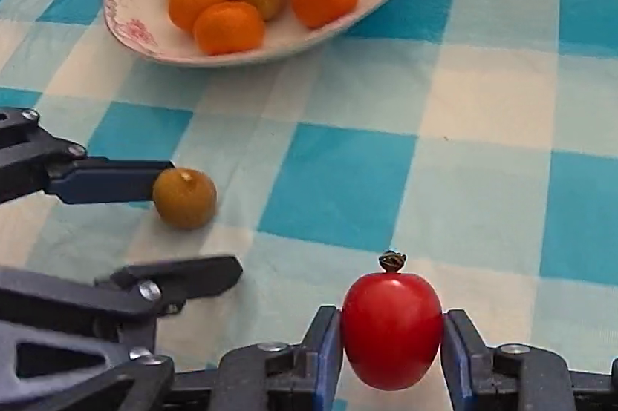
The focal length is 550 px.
Suppose the small red tomato near column 391, row 331 and the small brown fruit near column 185, row 197 trade spots. Would the small red tomato near column 391, row 331 then be the one farther left in the image?
(A) yes
(B) no
A

If the small brown fruit near column 185, row 197 and the small red tomato near column 391, row 331 were packed into a tray keeping their left-to-right order from the photo, which end would the small red tomato near column 391, row 331 go in, right or left?
(A) left
(B) right
B

